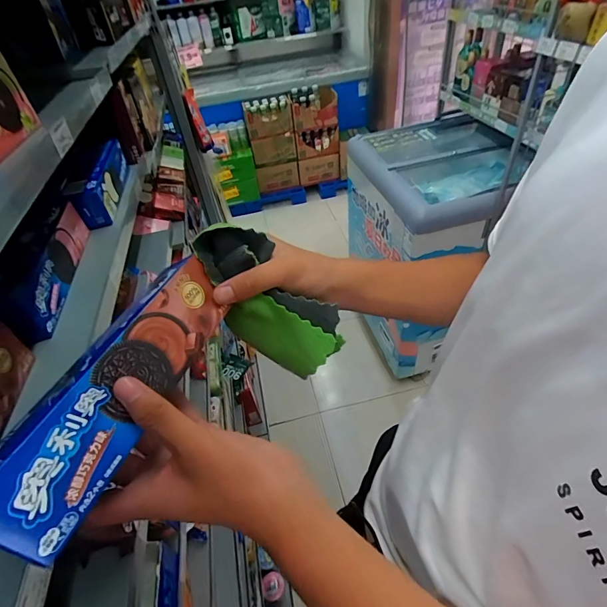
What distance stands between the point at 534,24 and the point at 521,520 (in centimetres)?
126.0

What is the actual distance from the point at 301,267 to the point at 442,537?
0.819 feet

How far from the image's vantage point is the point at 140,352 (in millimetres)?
256

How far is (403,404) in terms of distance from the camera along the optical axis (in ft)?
5.314

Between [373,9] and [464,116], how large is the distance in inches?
50.92

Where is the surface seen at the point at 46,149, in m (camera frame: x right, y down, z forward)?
(-0.256, -0.153, 0.372)

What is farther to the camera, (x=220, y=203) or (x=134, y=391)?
(x=220, y=203)

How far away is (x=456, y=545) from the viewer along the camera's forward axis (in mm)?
275

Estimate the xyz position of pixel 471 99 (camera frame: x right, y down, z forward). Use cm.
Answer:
(58.0, -70.4, 129.1)

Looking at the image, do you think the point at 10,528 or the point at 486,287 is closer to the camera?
the point at 10,528

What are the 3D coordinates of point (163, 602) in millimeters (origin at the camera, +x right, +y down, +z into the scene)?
(-152, 325, 407)

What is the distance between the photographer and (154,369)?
10.26 inches

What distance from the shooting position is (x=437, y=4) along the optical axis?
2205 millimetres

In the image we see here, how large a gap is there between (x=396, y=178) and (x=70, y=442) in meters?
1.325

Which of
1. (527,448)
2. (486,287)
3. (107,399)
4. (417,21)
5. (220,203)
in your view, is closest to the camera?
(527,448)

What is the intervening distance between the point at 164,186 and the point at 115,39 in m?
0.337

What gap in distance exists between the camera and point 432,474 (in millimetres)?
317

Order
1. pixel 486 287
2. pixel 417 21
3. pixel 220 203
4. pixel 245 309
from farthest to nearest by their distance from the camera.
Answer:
pixel 417 21
pixel 220 203
pixel 245 309
pixel 486 287

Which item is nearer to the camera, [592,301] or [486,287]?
[592,301]

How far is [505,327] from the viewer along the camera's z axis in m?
0.244

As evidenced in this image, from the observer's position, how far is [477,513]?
254 mm

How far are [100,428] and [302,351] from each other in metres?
0.173

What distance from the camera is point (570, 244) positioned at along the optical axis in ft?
0.682
